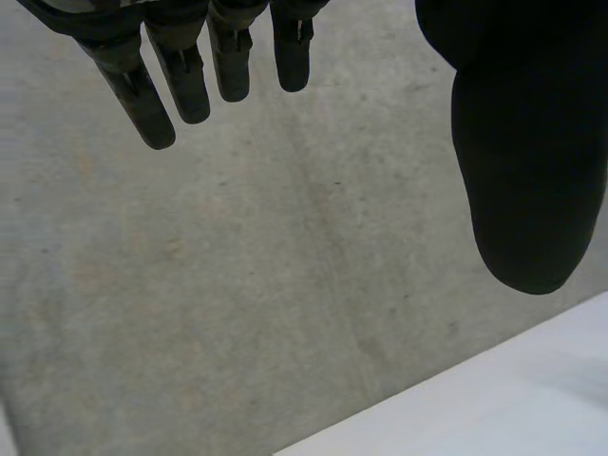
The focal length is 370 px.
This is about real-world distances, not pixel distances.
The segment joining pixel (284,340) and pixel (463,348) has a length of 37.4 cm.
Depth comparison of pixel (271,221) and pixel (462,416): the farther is pixel (271,221).
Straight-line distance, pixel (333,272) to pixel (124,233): 38.0 cm.
